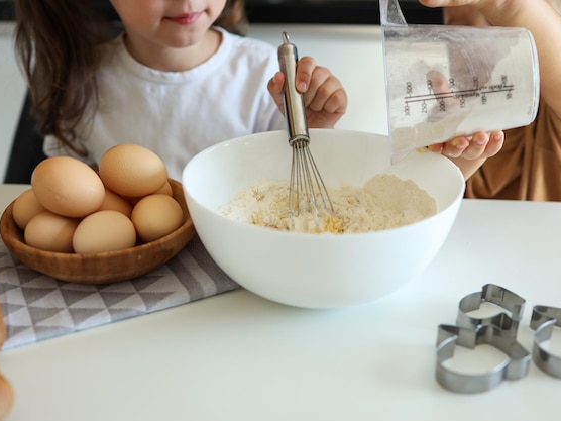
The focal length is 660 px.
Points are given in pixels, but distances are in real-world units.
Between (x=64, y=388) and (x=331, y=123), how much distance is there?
665mm

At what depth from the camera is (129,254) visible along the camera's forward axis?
71cm

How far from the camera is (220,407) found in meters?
0.58

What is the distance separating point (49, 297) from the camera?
719mm

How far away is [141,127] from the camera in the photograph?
1.42 metres

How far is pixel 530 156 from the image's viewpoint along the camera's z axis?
1219 millimetres

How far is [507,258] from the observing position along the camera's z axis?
82cm

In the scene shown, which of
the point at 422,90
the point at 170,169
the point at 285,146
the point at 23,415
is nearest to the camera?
the point at 23,415

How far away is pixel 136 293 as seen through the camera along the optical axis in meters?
0.73

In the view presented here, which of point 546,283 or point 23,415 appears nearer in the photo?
point 23,415

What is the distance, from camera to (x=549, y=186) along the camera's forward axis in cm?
121

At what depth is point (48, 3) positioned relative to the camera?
4.45 feet

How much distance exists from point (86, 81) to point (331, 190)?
0.74 metres

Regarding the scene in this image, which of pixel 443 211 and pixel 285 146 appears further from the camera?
pixel 285 146

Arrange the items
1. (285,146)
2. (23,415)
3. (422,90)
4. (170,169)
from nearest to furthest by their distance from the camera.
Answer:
(23,415) < (422,90) < (285,146) < (170,169)

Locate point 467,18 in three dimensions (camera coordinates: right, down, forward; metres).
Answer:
(0.36, -0.37, 1.29)

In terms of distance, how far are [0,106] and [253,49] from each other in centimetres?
71

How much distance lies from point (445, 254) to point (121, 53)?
0.88 metres

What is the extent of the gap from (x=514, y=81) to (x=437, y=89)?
0.28ft

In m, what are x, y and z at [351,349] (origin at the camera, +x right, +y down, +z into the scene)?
(0.07, 0.14, 0.65)

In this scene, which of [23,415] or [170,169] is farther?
[170,169]

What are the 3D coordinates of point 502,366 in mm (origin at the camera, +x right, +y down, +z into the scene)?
(198, 139, 594)

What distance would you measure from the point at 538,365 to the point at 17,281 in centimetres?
55
